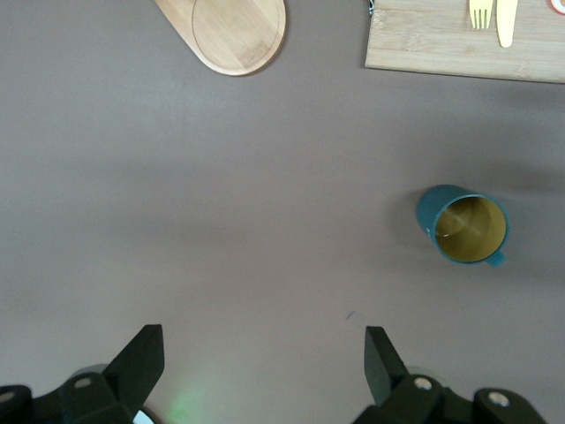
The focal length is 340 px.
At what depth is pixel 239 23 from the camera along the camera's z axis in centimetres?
45.3

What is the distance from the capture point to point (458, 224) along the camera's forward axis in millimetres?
467

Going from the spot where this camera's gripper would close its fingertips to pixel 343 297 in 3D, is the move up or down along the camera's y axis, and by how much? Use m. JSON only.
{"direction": "down", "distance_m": 0.063}

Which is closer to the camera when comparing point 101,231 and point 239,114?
point 239,114

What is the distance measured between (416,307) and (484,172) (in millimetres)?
216

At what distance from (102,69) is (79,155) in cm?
13.8

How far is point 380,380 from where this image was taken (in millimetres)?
125

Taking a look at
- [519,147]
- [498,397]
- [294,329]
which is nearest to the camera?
[498,397]

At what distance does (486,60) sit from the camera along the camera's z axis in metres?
0.414

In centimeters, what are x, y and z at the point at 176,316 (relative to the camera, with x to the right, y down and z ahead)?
(-18.6, 17.2, 58.1)

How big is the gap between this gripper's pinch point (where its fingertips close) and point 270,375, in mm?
466

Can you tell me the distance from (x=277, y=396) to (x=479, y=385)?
0.325 m

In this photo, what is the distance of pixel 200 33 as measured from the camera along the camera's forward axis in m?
0.463

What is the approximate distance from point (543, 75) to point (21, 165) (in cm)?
76.7

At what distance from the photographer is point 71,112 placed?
52.6 centimetres

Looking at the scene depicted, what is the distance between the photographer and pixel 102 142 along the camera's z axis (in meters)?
0.530

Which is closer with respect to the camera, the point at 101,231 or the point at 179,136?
the point at 179,136

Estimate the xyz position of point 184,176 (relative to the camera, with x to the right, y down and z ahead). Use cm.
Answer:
(-15.3, -6.0, 52.2)

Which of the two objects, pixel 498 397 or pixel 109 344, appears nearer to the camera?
pixel 498 397

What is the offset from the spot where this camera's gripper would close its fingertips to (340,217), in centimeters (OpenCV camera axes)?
(9.0, -5.9, 33.6)

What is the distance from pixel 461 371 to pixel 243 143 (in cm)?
48.2

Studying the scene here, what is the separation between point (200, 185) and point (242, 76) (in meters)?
0.169

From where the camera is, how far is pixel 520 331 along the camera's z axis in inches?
19.61

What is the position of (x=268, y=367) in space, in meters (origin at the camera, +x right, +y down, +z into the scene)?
(-0.028, 0.255, 0.576)

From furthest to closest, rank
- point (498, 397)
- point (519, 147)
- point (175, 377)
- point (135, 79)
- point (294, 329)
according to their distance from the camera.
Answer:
point (175, 377), point (294, 329), point (135, 79), point (519, 147), point (498, 397)

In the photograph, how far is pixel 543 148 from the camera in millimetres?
440

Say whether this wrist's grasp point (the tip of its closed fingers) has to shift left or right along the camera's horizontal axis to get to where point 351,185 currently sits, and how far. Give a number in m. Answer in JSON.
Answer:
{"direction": "right", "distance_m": 0.105}
